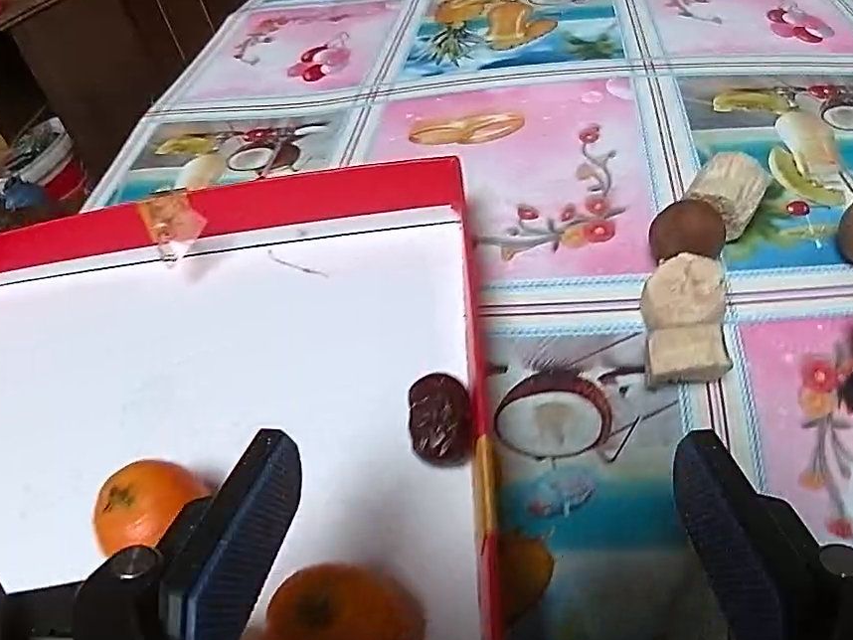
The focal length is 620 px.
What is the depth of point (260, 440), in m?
0.103
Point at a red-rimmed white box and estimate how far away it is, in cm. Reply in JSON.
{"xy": [55, 357], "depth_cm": 20.2}
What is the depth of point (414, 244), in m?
0.221
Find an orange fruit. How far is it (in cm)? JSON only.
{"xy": [342, 626], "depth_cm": 10.9}
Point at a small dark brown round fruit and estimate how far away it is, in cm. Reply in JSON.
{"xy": [684, 227], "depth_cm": 18.5}
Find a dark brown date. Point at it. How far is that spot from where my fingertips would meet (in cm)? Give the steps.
Where the fingertips would meet: pixel (486, 434), depth ~ 13.1 cm
Dark brown date: pixel (435, 401), depth ~ 16.2 cm
Forward = object depth - fingertip depth = 16.2 - 13.1 = 3.1 cm
Right of the fingertips ~ -1.4 cm
Down from the fingertips ~ -0.1 cm
Total distance = sqrt(forward**2 + right**2 + down**2) = sqrt(3.1**2 + (-1.4)**2 + (-0.1)**2) = 3.4 cm
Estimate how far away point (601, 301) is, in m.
0.196
